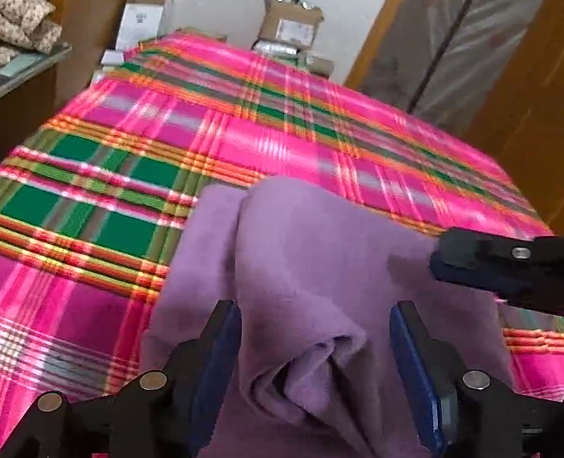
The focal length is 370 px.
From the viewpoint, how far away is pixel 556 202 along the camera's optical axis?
109.6 centimetres

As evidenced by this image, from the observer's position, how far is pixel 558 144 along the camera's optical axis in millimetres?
1138

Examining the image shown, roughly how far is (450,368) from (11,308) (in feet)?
0.692

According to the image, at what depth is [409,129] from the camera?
0.654 metres

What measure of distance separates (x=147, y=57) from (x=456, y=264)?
1.591 feet

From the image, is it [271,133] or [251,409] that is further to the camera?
[271,133]

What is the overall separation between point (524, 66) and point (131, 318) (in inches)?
78.87

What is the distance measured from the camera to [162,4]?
114.4 cm

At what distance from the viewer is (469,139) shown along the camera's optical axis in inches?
71.56

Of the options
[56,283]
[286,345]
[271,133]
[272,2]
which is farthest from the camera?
[272,2]

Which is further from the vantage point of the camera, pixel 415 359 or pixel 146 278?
pixel 146 278

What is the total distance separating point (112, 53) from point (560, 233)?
5.755ft

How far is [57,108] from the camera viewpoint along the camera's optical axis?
94.0cm

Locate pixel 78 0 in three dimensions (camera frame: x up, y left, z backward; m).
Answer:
(0.625, 0.593, -0.773)

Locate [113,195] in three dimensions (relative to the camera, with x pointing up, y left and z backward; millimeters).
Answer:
(24, 127, -256)

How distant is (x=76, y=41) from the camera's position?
891 millimetres

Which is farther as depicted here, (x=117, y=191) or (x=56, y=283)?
(x=117, y=191)

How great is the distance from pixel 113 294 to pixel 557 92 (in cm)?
172.4

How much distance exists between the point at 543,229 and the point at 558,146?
2.986 ft

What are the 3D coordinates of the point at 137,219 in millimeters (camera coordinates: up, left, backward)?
(6, 103, -249)

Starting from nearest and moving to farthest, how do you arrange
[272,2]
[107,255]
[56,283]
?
[56,283] → [107,255] → [272,2]

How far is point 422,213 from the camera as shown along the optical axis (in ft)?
1.338

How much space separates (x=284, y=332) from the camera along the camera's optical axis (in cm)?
15.0
